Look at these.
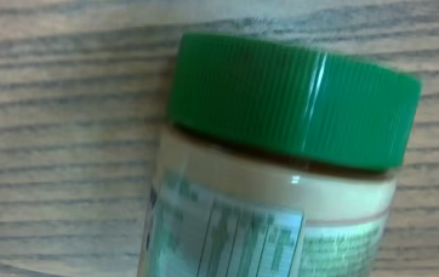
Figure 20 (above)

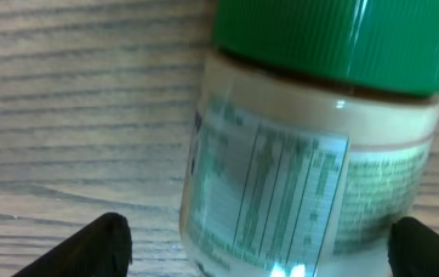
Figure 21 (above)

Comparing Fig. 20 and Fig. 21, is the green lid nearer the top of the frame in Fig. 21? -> Yes.
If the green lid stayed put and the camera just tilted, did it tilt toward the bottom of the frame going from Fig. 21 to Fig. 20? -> No.
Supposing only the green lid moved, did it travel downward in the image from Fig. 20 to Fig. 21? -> No.
